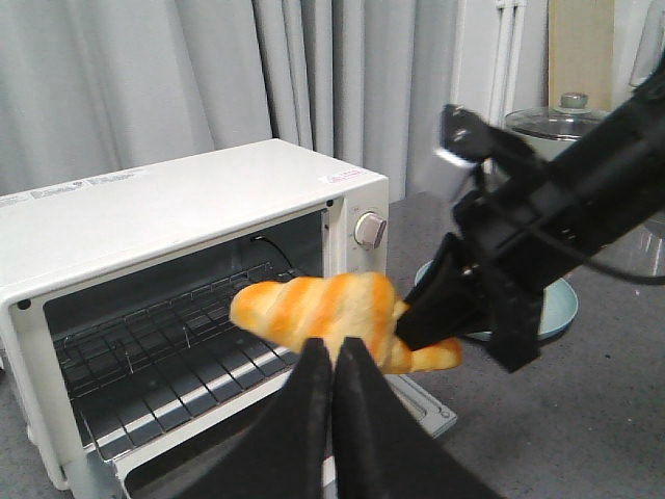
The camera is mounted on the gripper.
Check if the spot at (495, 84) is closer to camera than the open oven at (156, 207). no
